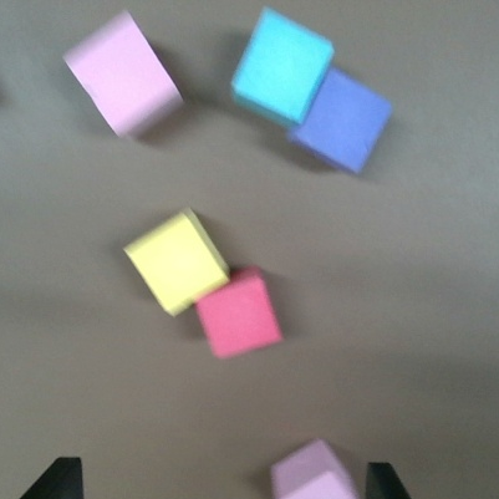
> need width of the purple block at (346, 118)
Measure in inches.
2.3 in
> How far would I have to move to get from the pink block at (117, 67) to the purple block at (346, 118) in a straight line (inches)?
7.1 in
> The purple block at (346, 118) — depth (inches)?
15.1 in
